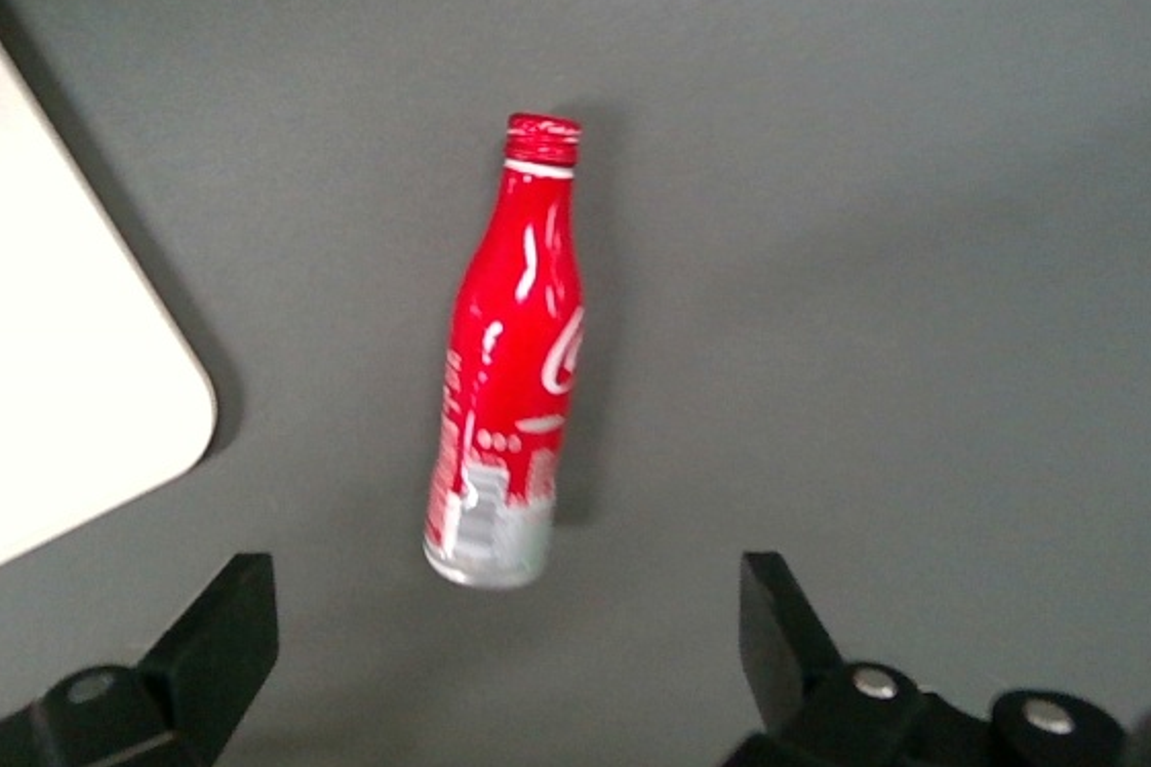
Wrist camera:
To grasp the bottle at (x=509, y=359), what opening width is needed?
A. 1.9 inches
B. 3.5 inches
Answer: A
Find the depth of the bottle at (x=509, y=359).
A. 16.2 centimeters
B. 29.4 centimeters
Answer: B
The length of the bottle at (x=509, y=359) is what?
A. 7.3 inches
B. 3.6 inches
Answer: A
